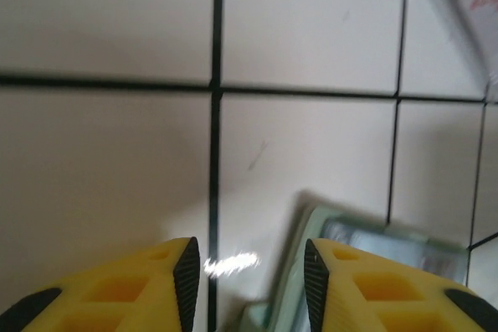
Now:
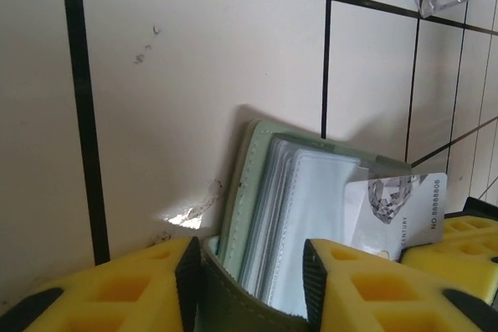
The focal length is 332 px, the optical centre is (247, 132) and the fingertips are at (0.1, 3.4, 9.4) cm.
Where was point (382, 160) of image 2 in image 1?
[433, 243]
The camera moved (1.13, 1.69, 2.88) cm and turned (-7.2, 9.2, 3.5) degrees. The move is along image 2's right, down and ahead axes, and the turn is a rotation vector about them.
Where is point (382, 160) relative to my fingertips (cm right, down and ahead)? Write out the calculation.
Match in image 1: (433, 243)
Lens distortion: small
With the camera's turn undone = (433, 243) rotated by (7.2, -9.2, -3.5) degrees = (368, 183)
Parallax in y = 183 − 160 = 23 px
Pixels from centre = 183 − 132 = 51 px
Depth = (focal length × move down − pixels from centre × move ahead) / parallax = (332 × 1.69 − 51 × 2.88) / 23 = (561.08 − 146.88) / 23 = 414.2 / 23 = 18.0 cm
Right of the camera = (x − centre x) × depth / focal length = (382 − 247) × 18.0 / 332 = 7.3 cm
Down from the camera = (y − centre y) × depth / focal length = (160 − 132) × 18.0 / 332 = 1.5 cm
Offset = (right, down, depth) − fingertips = (7.3, 1.5, 18.0) − (0.1, 3.4, 9.4) = (7.2, -1.9, 8.6) cm
Would closing now pinch that exact spot? no
